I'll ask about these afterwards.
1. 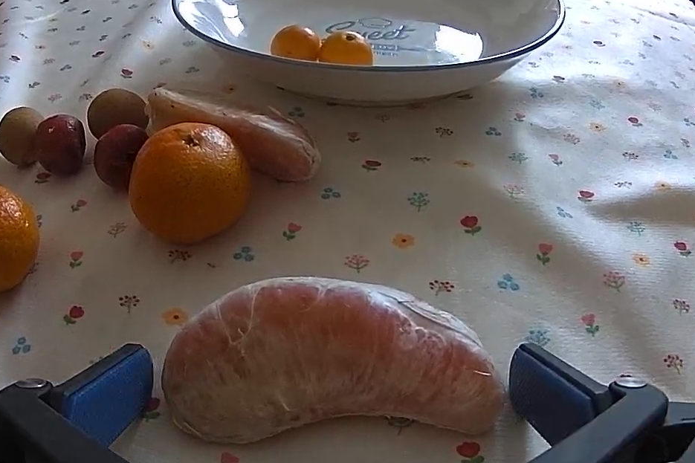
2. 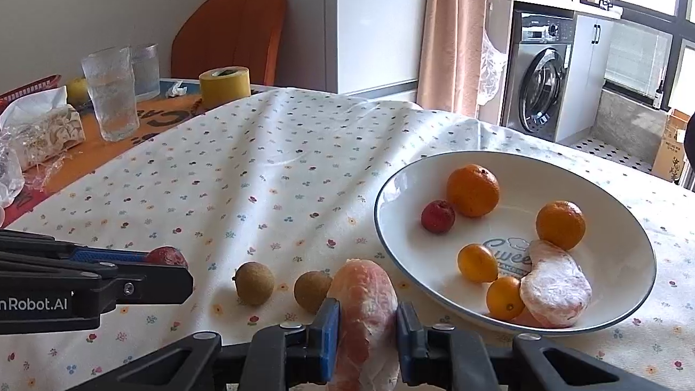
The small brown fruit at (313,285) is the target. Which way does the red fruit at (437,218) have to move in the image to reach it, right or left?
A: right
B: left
B

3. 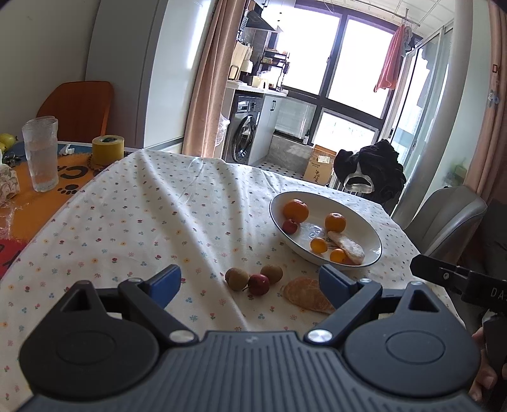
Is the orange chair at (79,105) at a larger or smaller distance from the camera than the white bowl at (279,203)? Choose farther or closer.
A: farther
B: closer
A

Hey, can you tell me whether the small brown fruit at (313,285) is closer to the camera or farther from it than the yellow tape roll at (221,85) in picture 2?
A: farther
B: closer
B

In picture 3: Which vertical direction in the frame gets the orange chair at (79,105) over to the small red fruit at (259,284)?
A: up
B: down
B

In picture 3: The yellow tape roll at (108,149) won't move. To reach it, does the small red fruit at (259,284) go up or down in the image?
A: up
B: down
A

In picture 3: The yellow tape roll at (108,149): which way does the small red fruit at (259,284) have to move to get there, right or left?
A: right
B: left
B

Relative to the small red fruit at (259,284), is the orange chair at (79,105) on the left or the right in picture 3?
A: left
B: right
A

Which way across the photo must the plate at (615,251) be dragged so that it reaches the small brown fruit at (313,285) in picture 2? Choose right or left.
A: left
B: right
A

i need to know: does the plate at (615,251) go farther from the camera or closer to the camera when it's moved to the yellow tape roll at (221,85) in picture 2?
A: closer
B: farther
B

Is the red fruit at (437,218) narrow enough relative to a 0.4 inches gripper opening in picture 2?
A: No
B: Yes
A

